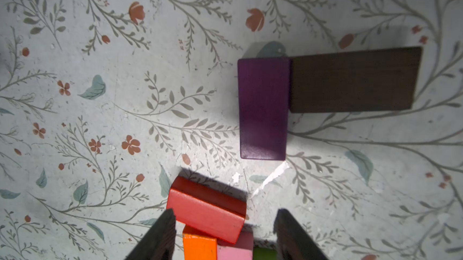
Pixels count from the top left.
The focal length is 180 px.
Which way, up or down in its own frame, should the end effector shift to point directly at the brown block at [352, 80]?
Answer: up
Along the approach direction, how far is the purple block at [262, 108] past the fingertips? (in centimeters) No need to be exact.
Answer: 3
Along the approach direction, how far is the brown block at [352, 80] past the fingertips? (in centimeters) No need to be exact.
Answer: 3
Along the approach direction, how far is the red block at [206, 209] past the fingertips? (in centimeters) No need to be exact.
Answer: 3
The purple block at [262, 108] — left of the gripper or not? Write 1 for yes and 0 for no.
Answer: 0
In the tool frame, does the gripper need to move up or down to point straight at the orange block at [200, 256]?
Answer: down
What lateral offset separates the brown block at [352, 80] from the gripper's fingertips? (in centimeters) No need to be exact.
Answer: right: 6
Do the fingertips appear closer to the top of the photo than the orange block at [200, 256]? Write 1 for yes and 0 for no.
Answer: 1
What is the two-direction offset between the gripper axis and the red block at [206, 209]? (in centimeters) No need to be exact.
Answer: left: 2; down: 3
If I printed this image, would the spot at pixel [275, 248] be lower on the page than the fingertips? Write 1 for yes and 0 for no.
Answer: 1
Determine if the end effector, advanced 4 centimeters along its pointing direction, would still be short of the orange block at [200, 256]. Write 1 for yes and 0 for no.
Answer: 0
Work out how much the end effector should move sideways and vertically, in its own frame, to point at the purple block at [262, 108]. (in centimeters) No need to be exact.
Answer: right: 2; up: 4
